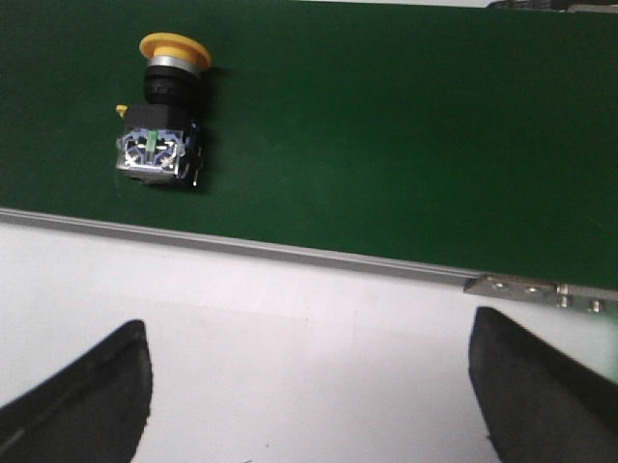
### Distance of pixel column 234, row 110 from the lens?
Pixel column 234, row 110 sits about 28 cm away.

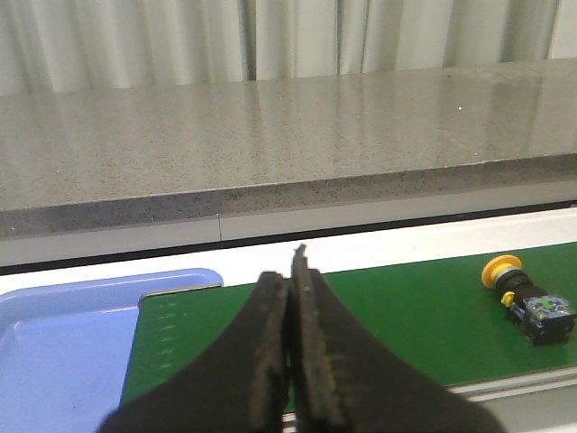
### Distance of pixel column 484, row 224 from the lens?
Pixel column 484, row 224 sits about 65 cm away.

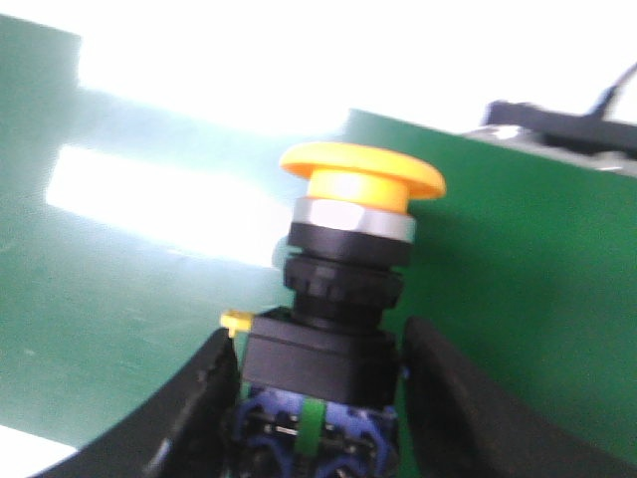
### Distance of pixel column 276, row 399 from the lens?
Pixel column 276, row 399 sits about 10 cm away.

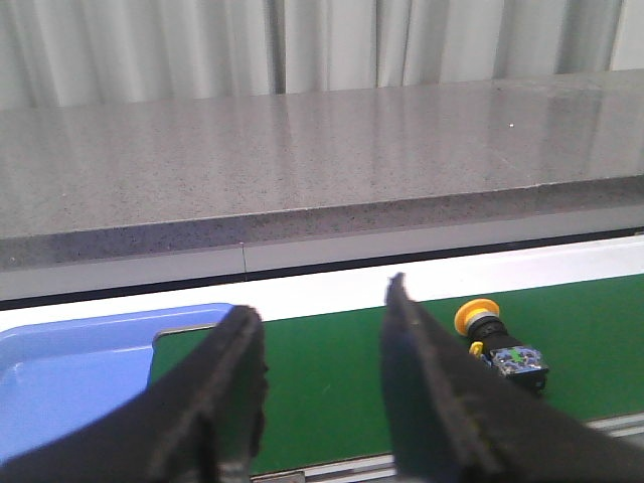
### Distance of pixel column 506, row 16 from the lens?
Pixel column 506, row 16 sits about 118 cm away.

